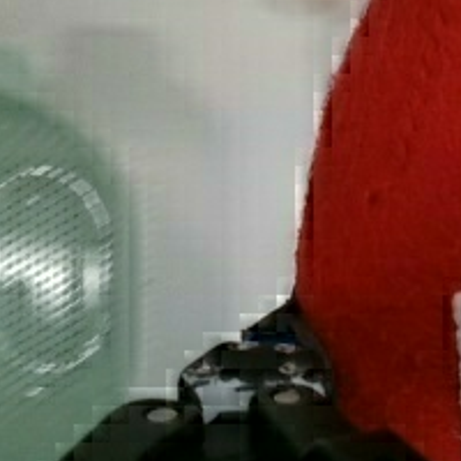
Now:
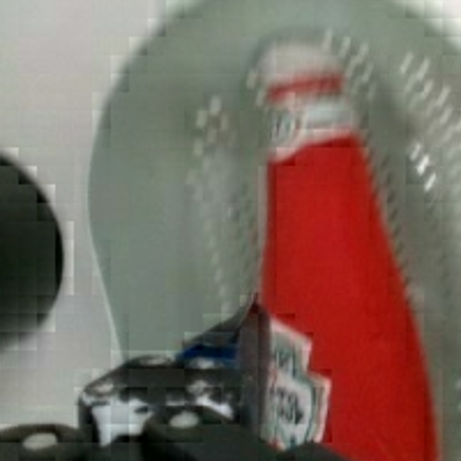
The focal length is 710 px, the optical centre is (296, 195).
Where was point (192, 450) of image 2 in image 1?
on the gripper
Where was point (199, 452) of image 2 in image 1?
on the gripper
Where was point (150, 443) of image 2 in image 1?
on the gripper
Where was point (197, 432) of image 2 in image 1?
on the gripper
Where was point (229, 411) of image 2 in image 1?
on the gripper
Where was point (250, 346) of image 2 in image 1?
on the gripper
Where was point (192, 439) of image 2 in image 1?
on the gripper
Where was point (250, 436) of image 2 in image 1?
on the gripper
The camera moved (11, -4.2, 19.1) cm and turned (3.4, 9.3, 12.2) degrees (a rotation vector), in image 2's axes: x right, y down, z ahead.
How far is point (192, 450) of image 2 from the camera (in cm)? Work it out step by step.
In image 1: it moves with the camera, so can't triangulate
Depth by eye ≈ 9.4 cm
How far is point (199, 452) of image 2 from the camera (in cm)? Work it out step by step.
In image 1: it moves with the camera, so can't triangulate
Depth by eye ≈ 9.4 cm
